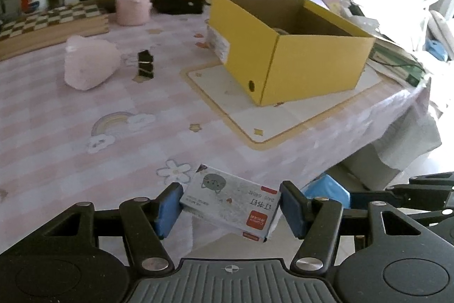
compared to the white staple box at 232,203, is the pink pouch at 91,65 farther from or closer to the camera? Answer in JSON.
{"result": "farther"}
right or left: where does the black binder clip at 146,64 have to go to get to the open yellow cardboard box at 288,46? Answer in JSON.
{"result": "right"}
In this photo, would you say the white staple box at 232,203 is down or up from the black binder clip at 146,64? Answer in JSON.
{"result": "down"}
Give the horizontal direction the pink pouch at 91,65 has to move in to be centred in the image. Answer in JSON.
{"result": "right"}
with the white staple box at 232,203 as reference, is the open yellow cardboard box at 288,46 up or down in the image
Answer in JSON.
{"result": "up"}
